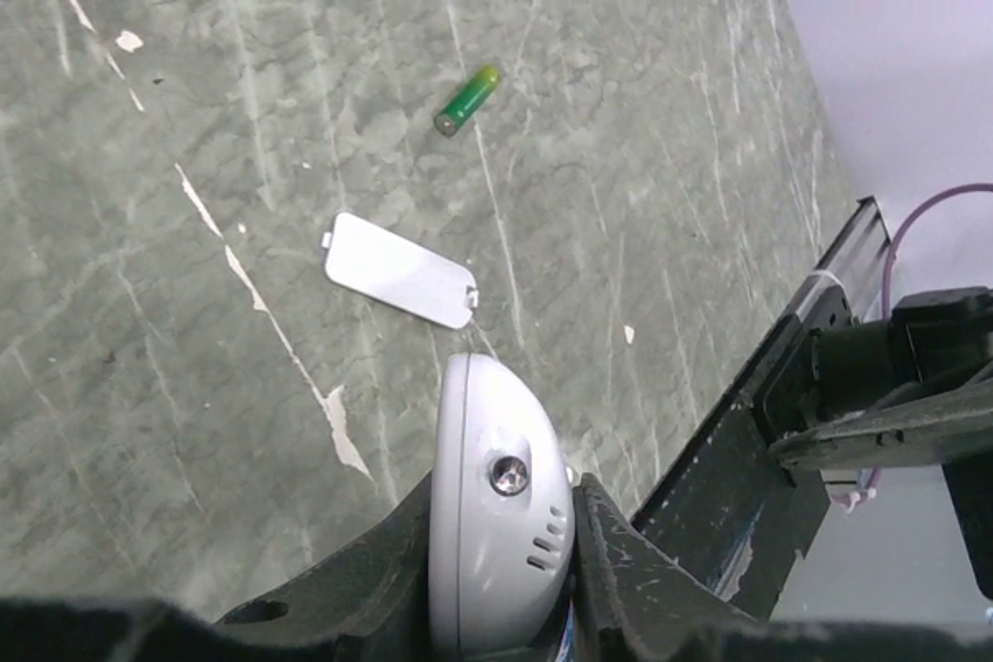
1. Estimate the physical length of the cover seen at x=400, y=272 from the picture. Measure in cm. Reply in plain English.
In real life, the cover seen at x=400, y=272 is about 6.4 cm long.
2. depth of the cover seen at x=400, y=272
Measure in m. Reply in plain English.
The camera sees the cover seen at x=400, y=272 at a depth of 0.266 m.
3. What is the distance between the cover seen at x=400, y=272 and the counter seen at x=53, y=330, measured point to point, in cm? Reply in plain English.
A straight line from the cover seen at x=400, y=272 to the counter seen at x=53, y=330 would be 11.4 cm long.
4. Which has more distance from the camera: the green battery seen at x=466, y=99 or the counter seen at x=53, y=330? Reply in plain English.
Of the pair the counter seen at x=53, y=330 and the green battery seen at x=466, y=99, the one farther out is the green battery.
